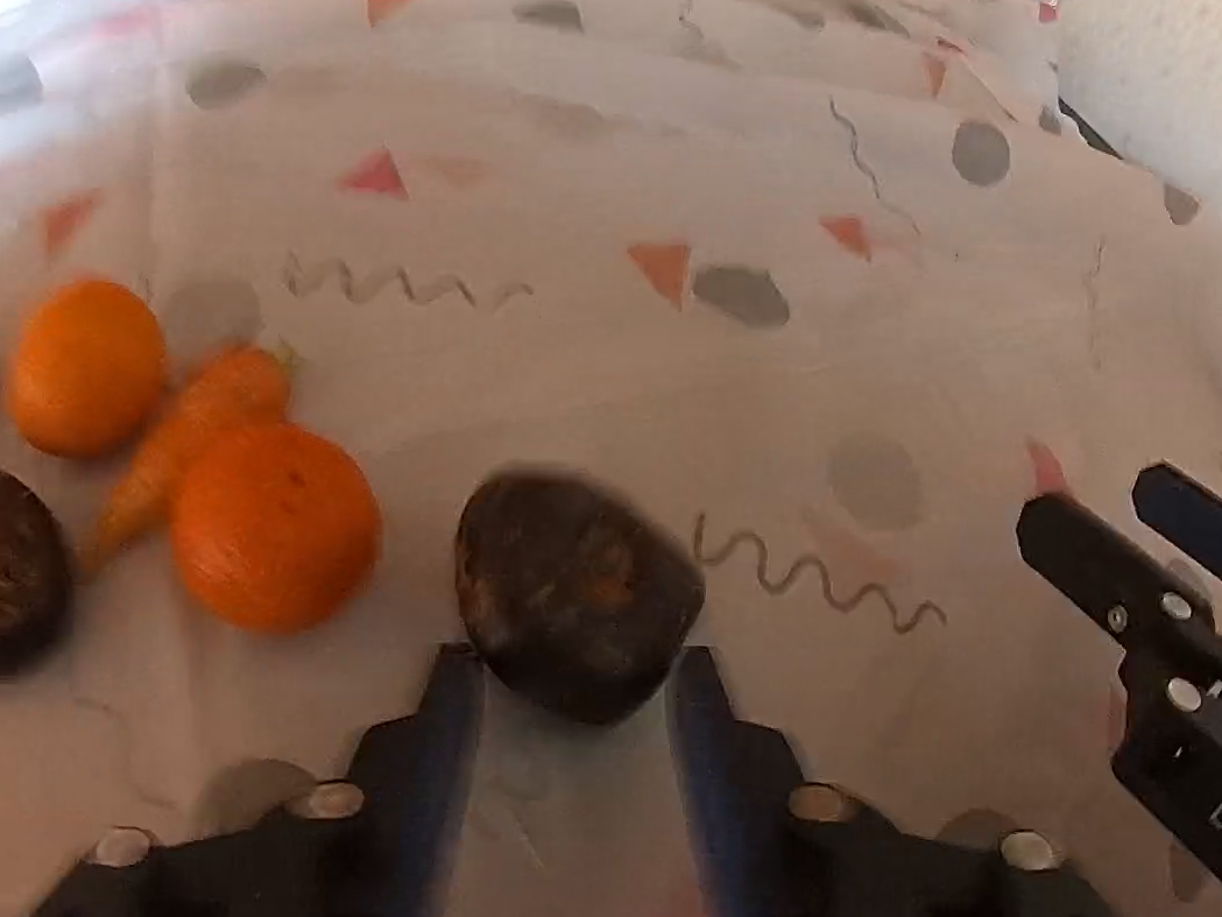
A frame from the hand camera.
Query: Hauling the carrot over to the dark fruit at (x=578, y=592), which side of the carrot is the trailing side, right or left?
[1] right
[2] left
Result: 2
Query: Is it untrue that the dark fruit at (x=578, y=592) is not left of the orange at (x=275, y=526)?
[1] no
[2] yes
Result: 1
